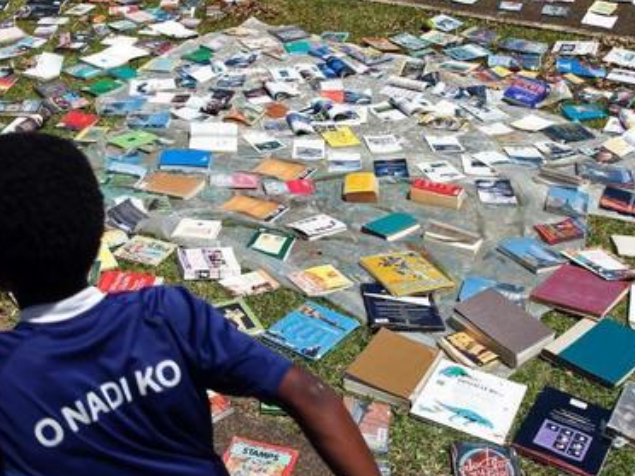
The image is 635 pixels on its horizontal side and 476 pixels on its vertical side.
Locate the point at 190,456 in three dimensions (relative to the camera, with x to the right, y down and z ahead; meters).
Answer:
(-0.27, 0.47, 1.84)

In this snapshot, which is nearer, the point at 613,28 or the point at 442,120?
the point at 442,120

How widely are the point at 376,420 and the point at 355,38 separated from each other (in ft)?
14.7

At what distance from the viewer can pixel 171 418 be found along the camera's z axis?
1.77m

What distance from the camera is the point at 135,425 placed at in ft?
5.70

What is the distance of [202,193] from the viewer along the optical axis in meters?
5.38

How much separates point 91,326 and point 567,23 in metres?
6.96

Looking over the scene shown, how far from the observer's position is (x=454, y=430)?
3747 mm

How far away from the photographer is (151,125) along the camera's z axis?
6.05 meters

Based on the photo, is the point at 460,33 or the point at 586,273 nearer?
the point at 586,273

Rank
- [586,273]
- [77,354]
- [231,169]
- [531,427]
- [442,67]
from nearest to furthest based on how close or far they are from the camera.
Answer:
1. [77,354]
2. [531,427]
3. [586,273]
4. [231,169]
5. [442,67]

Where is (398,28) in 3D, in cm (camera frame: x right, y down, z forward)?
(72, -186, 767)

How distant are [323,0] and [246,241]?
3.96m

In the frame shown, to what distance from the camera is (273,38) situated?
7.40m

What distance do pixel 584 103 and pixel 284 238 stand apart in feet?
9.41

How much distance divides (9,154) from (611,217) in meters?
4.27

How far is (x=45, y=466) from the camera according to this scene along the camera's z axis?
1711 mm

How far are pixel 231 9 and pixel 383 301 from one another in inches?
171

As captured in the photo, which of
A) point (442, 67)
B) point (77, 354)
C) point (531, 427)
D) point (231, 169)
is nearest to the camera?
point (77, 354)

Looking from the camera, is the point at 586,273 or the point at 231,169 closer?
the point at 586,273

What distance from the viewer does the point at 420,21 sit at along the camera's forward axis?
7.77 m

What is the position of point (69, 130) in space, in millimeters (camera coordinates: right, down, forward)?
(-1727, -747, 6052)

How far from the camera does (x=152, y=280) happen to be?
4.57m
